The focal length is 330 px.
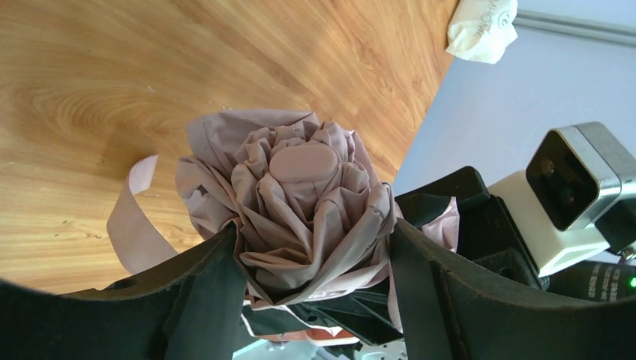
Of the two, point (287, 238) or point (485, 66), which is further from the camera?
point (485, 66)

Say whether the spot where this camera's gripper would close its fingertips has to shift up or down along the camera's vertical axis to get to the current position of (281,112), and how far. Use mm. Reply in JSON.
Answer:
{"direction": "up", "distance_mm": 50}

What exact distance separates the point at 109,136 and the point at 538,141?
0.821 metres

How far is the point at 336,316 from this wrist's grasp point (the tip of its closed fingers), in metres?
0.068

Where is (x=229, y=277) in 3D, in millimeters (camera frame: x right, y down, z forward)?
(-31, 31, 108)

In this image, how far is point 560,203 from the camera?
0.160 m

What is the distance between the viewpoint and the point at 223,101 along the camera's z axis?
0.287m

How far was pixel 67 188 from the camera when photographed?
8.38 inches

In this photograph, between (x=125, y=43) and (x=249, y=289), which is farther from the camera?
(x=125, y=43)

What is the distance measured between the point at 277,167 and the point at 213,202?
1.36 inches

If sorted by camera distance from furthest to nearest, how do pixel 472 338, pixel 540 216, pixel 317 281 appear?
pixel 540 216
pixel 317 281
pixel 472 338

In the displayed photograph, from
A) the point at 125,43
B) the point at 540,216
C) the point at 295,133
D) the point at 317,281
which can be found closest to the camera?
the point at 317,281

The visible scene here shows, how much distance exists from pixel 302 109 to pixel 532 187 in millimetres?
266

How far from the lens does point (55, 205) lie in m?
0.211

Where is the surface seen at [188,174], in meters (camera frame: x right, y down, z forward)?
(-0.058, -0.004, 0.140)

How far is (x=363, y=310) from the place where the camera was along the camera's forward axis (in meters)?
0.184

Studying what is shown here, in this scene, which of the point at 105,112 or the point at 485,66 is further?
the point at 485,66

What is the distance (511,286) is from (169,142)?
0.841 feet

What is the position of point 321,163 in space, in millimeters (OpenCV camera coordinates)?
(-1, -8, 127)

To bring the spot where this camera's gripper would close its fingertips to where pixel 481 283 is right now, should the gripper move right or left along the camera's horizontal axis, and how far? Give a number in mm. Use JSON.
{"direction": "right", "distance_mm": 39}

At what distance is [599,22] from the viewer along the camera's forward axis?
2.276ft

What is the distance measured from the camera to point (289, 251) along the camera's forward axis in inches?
4.75

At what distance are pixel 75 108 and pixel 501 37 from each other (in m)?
0.715

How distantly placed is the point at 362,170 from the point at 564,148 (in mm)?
99

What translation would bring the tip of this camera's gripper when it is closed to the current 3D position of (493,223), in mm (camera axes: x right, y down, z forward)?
(95, 4, 28)

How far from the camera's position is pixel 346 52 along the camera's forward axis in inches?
16.17

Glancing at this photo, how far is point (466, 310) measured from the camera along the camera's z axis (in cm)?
7.1
